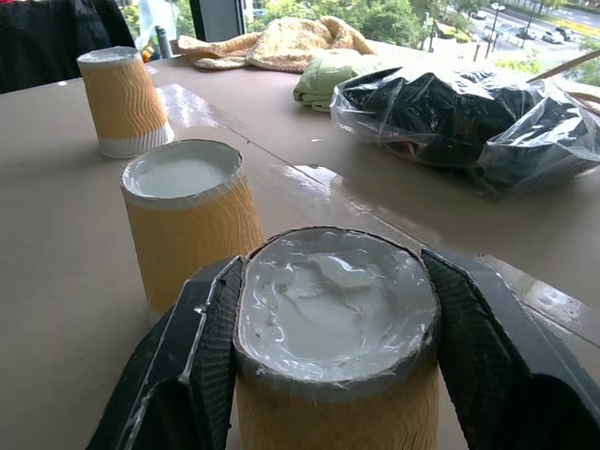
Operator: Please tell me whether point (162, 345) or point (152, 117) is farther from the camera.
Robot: Point (152, 117).
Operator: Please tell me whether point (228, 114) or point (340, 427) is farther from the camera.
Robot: Point (228, 114).
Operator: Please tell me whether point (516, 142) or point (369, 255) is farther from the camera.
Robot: Point (516, 142).
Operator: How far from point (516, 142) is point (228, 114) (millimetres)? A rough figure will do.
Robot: Around 306 millimeters.
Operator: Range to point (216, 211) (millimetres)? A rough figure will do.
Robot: Around 155 millimeters.
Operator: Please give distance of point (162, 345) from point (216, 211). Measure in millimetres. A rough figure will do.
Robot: Around 94 millimeters.
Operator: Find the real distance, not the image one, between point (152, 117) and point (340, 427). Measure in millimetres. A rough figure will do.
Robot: Around 346 millimeters.
